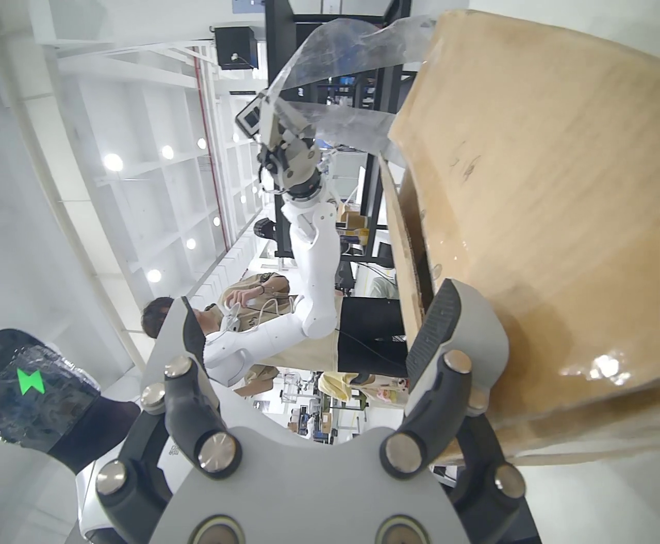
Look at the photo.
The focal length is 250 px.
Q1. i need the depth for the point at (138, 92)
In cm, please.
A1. 348.3 cm.

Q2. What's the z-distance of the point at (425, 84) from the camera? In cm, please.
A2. 22.6 cm.

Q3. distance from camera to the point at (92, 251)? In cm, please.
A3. 302.8 cm.

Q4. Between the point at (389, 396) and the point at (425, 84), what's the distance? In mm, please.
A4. 1271 mm.

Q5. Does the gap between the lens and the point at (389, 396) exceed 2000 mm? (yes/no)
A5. No.

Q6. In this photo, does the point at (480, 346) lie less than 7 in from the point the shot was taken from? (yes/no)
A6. Yes.

